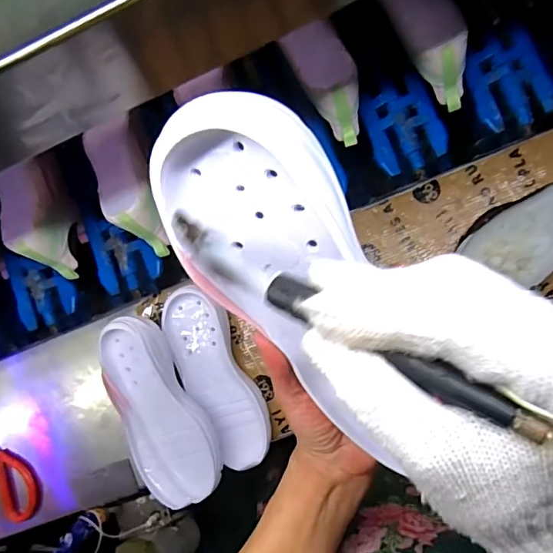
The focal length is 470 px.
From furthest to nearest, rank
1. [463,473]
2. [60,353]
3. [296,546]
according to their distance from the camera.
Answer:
[60,353] → [296,546] → [463,473]

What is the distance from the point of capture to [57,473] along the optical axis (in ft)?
2.11

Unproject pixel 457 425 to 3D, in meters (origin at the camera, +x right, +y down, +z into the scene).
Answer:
(0.062, 0.051, 0.155)

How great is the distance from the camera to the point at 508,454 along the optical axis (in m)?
0.15

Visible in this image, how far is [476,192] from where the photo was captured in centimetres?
55.6

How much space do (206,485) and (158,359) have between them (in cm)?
15.8

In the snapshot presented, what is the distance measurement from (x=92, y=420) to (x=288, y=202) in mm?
548

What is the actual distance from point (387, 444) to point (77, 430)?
0.60 meters

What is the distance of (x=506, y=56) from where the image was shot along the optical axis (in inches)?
23.02

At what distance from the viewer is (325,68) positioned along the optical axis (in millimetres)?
551

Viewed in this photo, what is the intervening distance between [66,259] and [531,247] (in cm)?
58.2

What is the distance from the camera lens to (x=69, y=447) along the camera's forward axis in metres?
0.65

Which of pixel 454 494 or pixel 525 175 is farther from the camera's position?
pixel 525 175

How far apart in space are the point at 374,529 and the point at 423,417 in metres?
0.24

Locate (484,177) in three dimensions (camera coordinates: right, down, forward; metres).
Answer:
(0.244, -0.115, 0.554)

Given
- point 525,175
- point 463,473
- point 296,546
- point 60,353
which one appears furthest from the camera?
point 60,353

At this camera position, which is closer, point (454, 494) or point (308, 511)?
point (454, 494)

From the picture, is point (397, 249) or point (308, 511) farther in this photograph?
point (397, 249)

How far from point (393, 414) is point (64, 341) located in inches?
23.96

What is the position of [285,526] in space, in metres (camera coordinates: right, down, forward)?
(0.006, 0.165, 0.300)

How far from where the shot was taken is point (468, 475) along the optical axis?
0.498ft

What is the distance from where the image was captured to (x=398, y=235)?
0.57 m

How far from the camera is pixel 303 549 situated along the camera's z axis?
29.7cm
